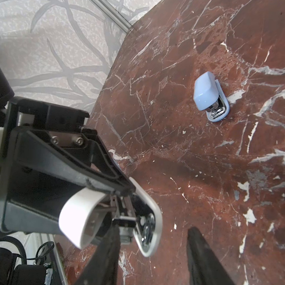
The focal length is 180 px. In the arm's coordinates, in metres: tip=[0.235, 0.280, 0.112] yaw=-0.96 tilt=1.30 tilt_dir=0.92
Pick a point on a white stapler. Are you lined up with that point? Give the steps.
White stapler: at (79, 217)
Spot straight below the gripper: (157, 237)
Error right in the picture ≈ -0.018 m
Error up in the picture ≈ 0.005 m
Picture right, in the arm's axes = (cos(yaw), sin(yaw)) = (cos(-0.96), sin(-0.96)) = (0.574, -0.819)
Picture up, in the arm's axes = (-sin(yaw), cos(yaw)) = (0.819, 0.574)
Move = error right × picture right + error up × picture up = -0.018 × (0.574, -0.819) + 0.005 × (0.819, 0.574) = (-0.006, 0.018) m
New position = tip + move = (0.235, 0.280) + (-0.006, 0.018) = (0.229, 0.298) m
Distance to move = √((-0.006)² + 0.018²) = 0.019 m
Lined up (within 0.02 m)? 0.019 < 0.02, so yes
